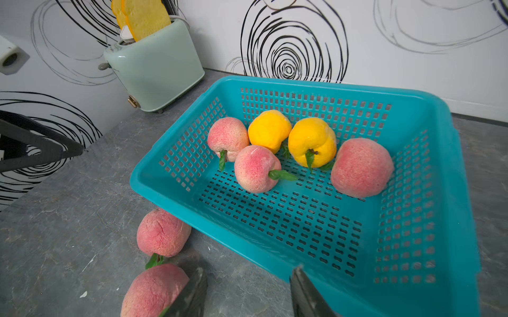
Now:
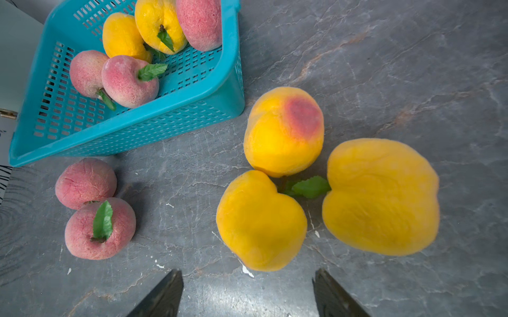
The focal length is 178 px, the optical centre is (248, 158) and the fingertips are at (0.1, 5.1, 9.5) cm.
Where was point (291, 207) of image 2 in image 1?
out of view
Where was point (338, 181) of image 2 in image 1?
out of view
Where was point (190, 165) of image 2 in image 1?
[272, 295]
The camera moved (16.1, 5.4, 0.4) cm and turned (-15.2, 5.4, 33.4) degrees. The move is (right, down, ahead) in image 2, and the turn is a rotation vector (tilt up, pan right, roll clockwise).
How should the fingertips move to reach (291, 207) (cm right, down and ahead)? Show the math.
Same point in image 1: out of view, so can't triangulate
Depth ≈ 14.4 cm
Right of the camera ≈ 3.5 cm
Down from the camera ≈ 3.8 cm
From the fingertips = (right, down, depth) - fingertips = (3.5, 3.8, 14.4) - (0.1, 5.1, 9.5) = (3.4, -1.3, 4.9) cm
If I closed now, would that point be between the fingertips? no
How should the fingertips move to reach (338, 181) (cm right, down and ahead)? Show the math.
Same point in image 1: out of view, so can't triangulate
Depth ≈ 12.4 cm
Right of the camera = (x - centre x) · depth / focal length = (338 - 248) · 12.4 / 178 = 6.3 cm
Down from the camera = (y - centre y) · depth / focal length = (181 - 158) · 12.4 / 178 = 1.6 cm
From the fingertips = (right, down, depth) - fingertips = (6.3, 1.6, 12.4) - (0.1, 5.1, 9.5) = (6.2, -3.5, 2.9) cm
If I closed now, would that point be between the fingertips? no
